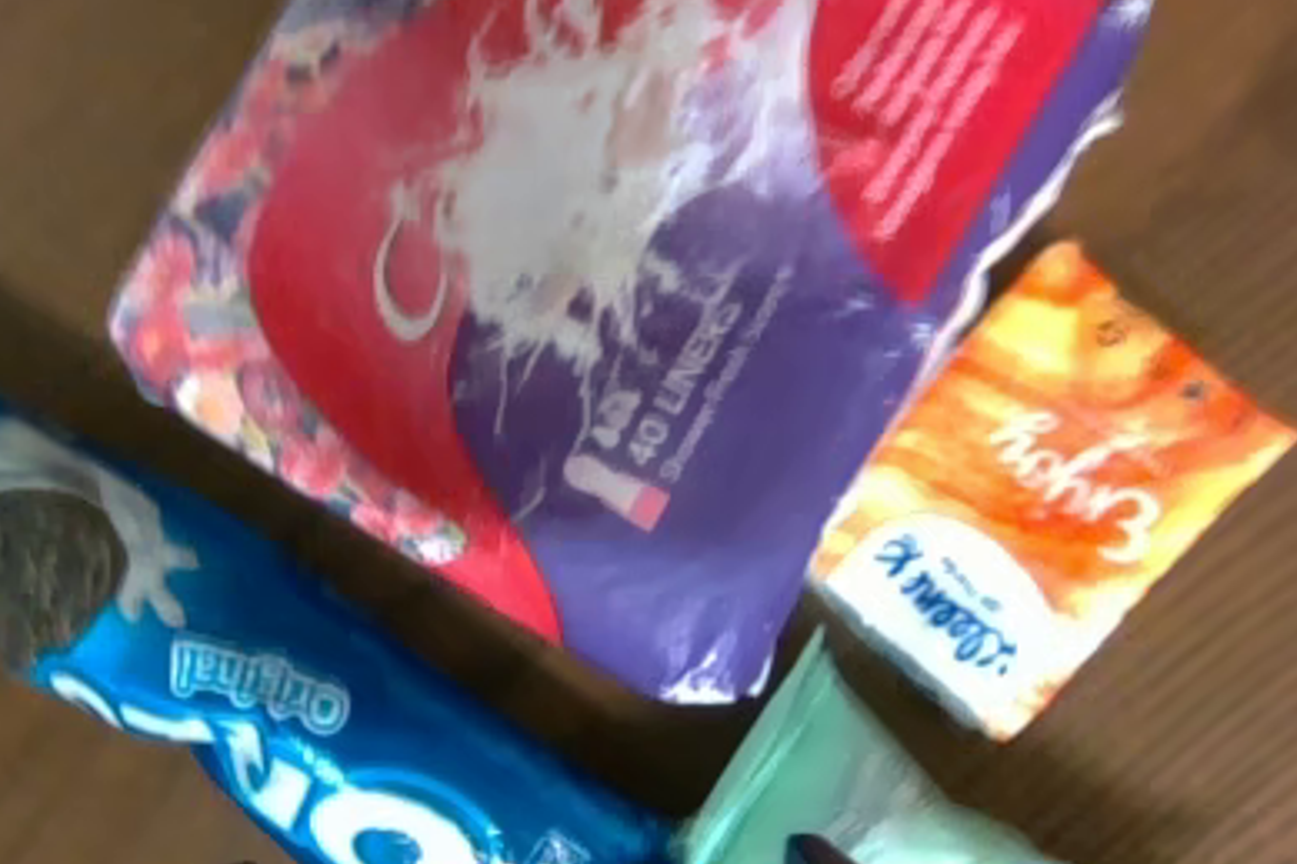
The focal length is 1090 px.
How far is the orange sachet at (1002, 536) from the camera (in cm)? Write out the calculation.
True size ≈ 7.3 cm
Edge pixels: (897, 659), (1174, 338)
Apparent size = √((1174 − 897)² + (659 − 338)²) = 424 px
Distance = focal length × true size ÷ apparent size = 1090 × 7.3 ÷ 424 = 18.8 cm
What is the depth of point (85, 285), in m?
0.23
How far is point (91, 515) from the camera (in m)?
0.20
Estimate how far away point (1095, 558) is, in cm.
18.3
